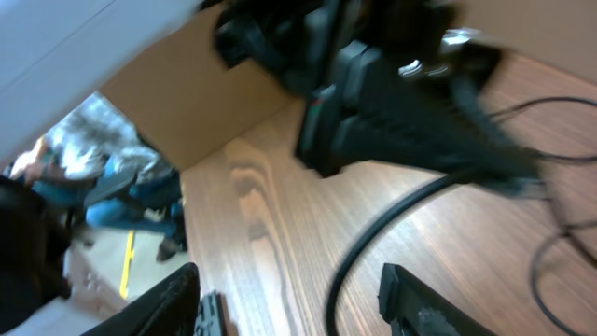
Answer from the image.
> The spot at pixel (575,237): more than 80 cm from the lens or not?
No
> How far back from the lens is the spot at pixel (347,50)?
13 cm
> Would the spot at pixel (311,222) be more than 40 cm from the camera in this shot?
Yes
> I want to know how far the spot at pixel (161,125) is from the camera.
73 cm
